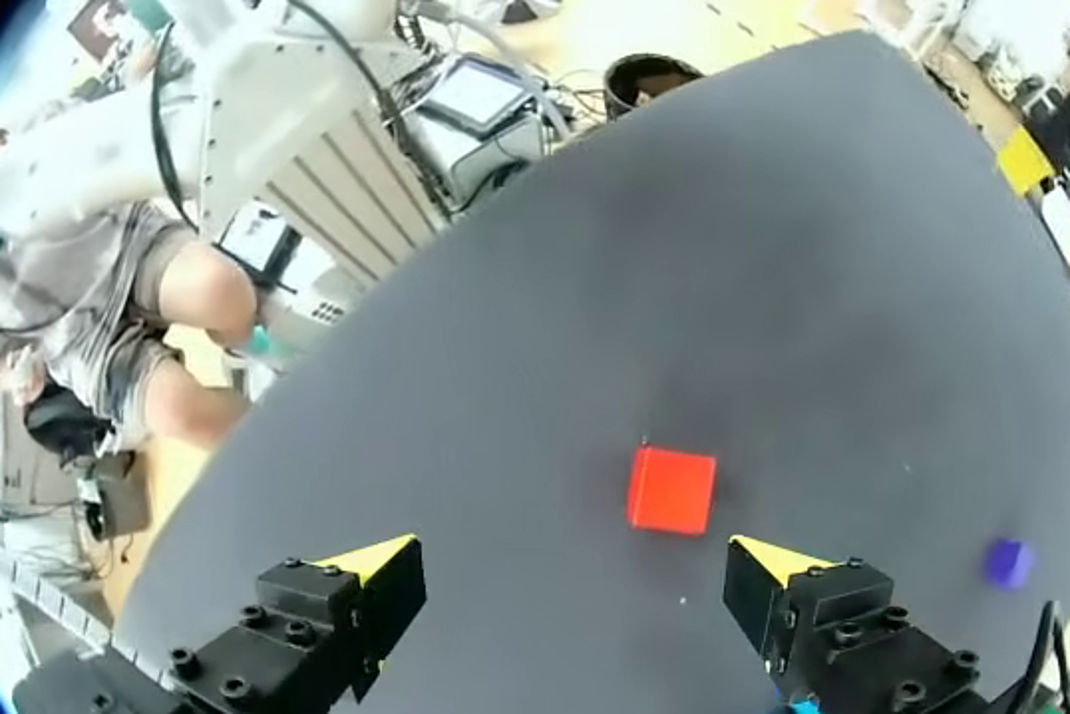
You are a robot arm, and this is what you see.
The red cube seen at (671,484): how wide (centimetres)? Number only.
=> 3.1
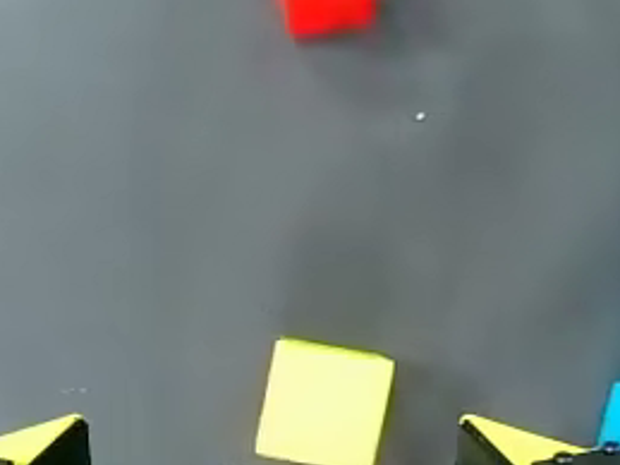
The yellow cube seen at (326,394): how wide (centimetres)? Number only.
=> 3.0
